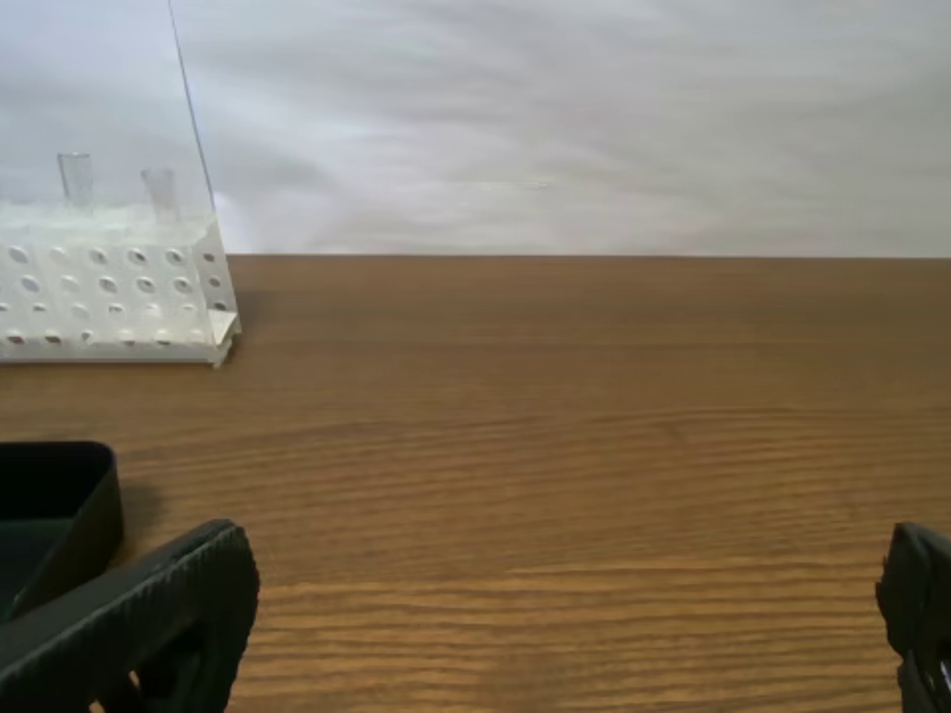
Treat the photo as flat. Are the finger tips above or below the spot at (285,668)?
above
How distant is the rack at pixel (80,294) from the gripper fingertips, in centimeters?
43.6 cm
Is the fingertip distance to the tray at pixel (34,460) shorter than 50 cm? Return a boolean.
true
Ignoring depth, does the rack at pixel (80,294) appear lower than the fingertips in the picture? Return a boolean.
false
